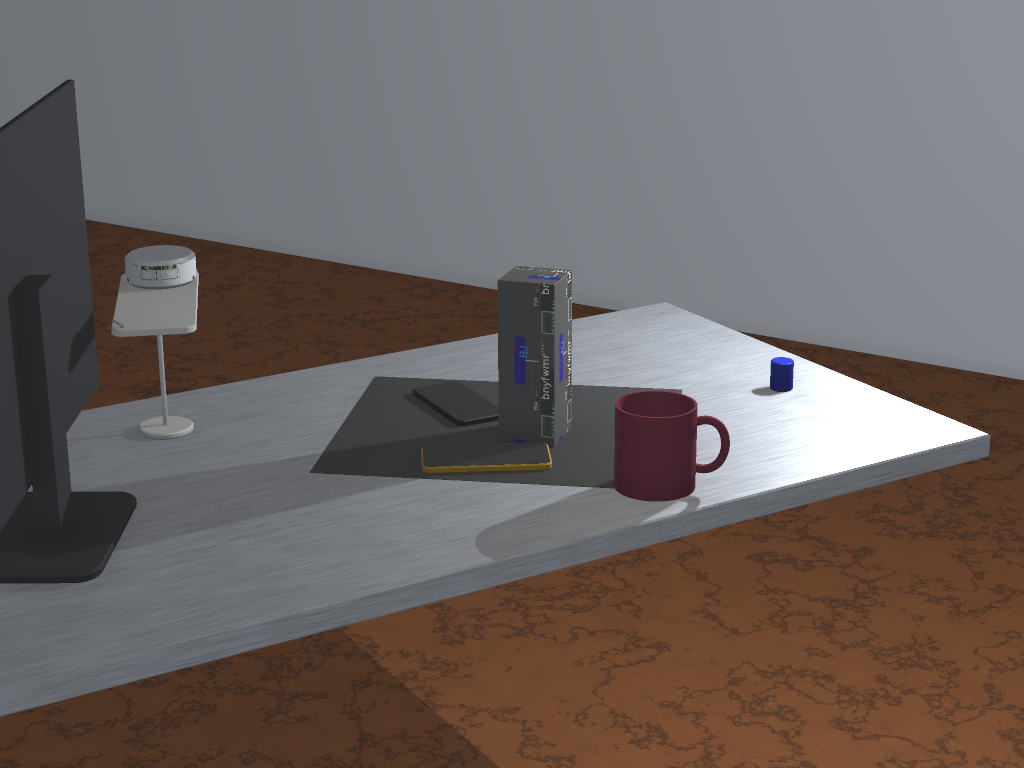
From the camera, how far is the box seen at (534, 354)? Answer: In camera coordinates, the box seen at (534, 354) has a depth of 2.15 meters.
From the camera, how far is the phone seen at (485, 457)? Answer: In camera coordinates, the phone seen at (485, 457) has a depth of 2.13 meters.
From the camera, how far is the can seen at (160, 267)? Answer: In camera coordinates, the can seen at (160, 267) has a depth of 2.21 meters.
From the camera, how far is the surface at (652, 490)? Answer: In camera coordinates, the surface at (652, 490) has a depth of 2.02 meters.
From the camera, how far is the surface at (115, 326)? Answer: In camera coordinates, the surface at (115, 326) has a depth of 2.08 meters.
